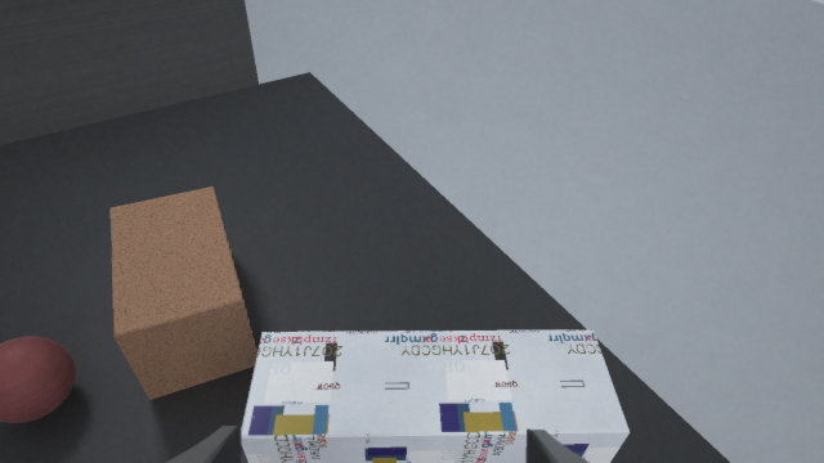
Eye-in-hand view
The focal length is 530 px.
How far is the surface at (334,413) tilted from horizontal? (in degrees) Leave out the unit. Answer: 0
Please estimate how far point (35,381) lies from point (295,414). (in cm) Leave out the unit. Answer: 15
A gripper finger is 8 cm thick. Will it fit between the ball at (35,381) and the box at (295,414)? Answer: Yes
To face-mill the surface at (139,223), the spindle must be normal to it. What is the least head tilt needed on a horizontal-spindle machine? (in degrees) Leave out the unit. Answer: 90
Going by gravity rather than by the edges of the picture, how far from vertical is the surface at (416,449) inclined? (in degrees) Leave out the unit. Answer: 0
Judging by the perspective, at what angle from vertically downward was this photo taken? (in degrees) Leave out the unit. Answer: 48
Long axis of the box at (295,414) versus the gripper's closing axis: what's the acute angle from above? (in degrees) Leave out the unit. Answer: 1
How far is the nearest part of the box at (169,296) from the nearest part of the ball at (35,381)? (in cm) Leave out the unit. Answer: 3
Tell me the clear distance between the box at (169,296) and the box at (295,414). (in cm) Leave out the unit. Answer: 4
